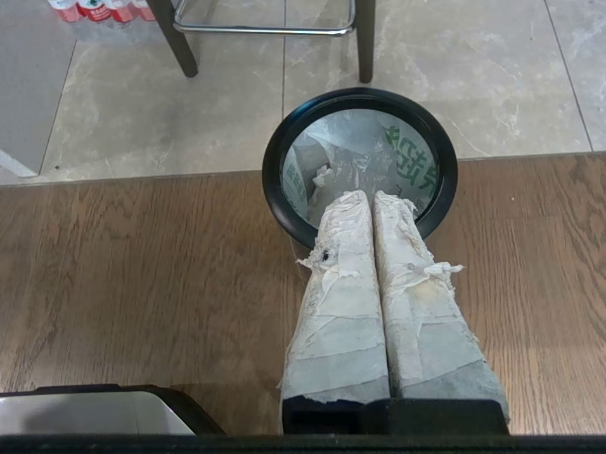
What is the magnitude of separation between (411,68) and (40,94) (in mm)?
781

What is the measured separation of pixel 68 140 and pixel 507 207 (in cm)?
91.2

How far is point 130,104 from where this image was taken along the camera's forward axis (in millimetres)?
933

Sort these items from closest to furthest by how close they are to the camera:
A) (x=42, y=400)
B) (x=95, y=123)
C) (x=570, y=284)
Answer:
1. (x=42, y=400)
2. (x=570, y=284)
3. (x=95, y=123)

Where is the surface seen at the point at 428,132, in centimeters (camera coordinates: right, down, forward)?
(13.9, -10.4, 44.0)

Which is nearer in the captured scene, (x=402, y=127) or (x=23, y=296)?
(x=402, y=127)

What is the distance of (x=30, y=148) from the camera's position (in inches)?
33.87

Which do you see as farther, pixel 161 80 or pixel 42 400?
pixel 161 80

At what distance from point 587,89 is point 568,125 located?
101mm

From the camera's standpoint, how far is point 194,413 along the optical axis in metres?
0.464

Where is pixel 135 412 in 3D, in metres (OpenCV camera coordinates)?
(-0.178, 0.198, 0.446)

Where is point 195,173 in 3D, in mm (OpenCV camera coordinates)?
(-213, -107, 837)

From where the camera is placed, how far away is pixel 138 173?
856 mm

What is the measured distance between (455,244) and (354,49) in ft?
1.634

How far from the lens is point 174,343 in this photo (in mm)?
712

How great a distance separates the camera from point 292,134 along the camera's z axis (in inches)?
18.07

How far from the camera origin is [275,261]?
0.742m

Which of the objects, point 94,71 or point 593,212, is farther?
point 94,71

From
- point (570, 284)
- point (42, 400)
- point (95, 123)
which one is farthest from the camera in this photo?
point (95, 123)

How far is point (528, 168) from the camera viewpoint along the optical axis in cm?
73.8

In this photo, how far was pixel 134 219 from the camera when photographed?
2.677 feet

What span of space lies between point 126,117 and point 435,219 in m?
0.766

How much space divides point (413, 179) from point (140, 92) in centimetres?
72.3
